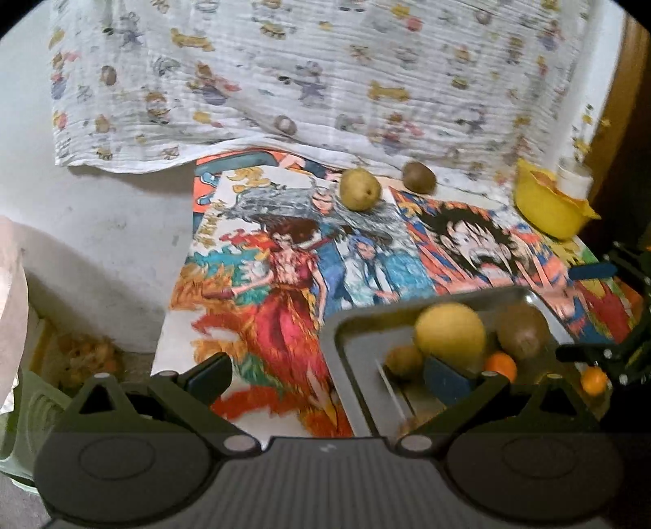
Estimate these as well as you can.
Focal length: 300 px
1. the point at column 542, row 195 or the pear at pixel column 360, row 189 nearer to camera
Answer in JSON.
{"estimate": "pear at pixel column 360, row 189"}
2. Which has the larger depth value, the point at column 383, row 169 or the point at column 251, row 98? Answer in JSON.
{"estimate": "point at column 383, row 169"}
3. How far back from the point at column 201, row 256 is the point at column 401, row 150 along the optical axis in cm? Answer in JSON.
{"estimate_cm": 23}
